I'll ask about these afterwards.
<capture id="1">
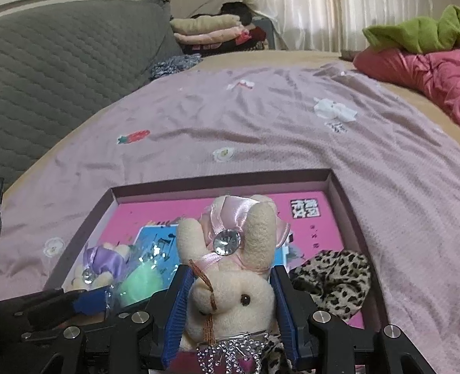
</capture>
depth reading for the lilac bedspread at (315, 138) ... 0.357 meters.
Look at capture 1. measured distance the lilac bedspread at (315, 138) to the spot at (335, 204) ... 0.149 meters.
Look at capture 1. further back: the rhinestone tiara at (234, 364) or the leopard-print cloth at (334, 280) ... The leopard-print cloth.
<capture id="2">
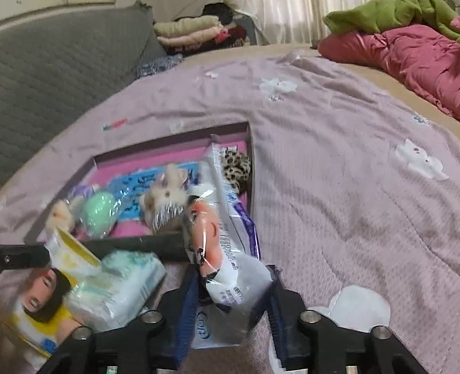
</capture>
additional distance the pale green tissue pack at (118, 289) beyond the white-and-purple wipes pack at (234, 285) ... 0.043 meters.
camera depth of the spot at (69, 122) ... 0.784 meters.
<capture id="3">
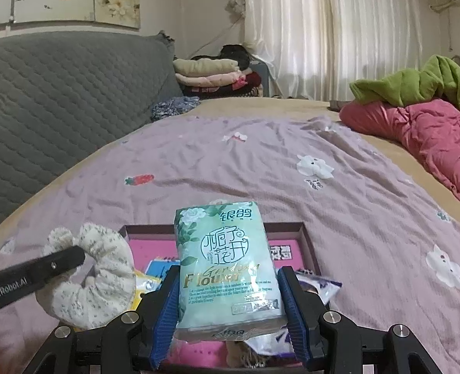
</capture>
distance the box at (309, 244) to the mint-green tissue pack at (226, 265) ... 0.232 meters.
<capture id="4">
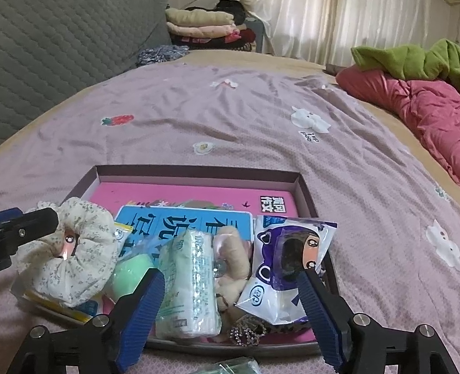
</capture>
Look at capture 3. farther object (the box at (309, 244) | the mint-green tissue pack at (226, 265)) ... The box.
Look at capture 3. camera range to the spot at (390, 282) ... 0.250 meters.
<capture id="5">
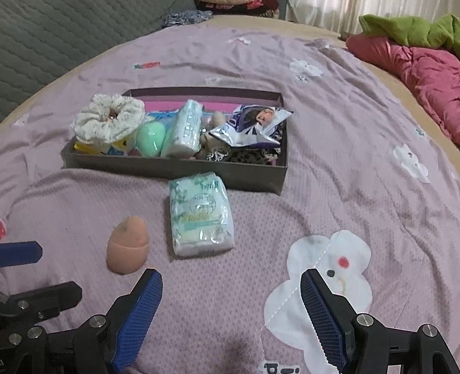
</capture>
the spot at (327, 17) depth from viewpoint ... 2.002 meters.
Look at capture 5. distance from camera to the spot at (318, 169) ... 0.288 meters.
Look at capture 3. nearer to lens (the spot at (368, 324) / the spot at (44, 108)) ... The spot at (368, 324).
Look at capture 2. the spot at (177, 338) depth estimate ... 0.066 meters.
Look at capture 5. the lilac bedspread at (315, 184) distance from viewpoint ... 0.269 meters.
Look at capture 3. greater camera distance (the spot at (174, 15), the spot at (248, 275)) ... The spot at (174, 15).
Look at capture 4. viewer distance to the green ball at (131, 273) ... 0.167 meters.
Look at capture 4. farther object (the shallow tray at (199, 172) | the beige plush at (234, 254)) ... The shallow tray.
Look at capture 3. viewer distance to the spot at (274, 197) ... 0.442 meters.
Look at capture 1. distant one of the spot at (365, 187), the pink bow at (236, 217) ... The spot at (365, 187).
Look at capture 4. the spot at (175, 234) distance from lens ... 0.252 meters.
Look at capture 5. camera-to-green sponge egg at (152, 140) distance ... 0.276 meters.
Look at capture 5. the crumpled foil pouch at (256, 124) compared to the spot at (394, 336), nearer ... The spot at (394, 336).
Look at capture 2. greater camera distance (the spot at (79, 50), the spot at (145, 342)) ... The spot at (79, 50).
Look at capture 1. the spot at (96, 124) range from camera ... 0.598 meters.
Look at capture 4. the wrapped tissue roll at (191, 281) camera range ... 0.143 meters.
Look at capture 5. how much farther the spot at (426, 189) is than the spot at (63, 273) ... 0.086 meters.
